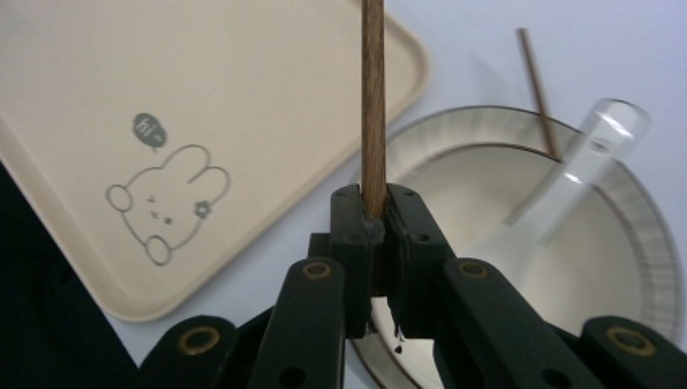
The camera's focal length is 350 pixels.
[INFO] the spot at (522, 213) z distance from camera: 164 millimeters.
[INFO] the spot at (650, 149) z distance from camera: 234 millimeters.
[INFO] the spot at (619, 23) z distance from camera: 259 millimeters.
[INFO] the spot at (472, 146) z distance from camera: 212 millimeters.
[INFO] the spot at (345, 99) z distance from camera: 249 millimeters.
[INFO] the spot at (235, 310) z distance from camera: 220 millimeters.
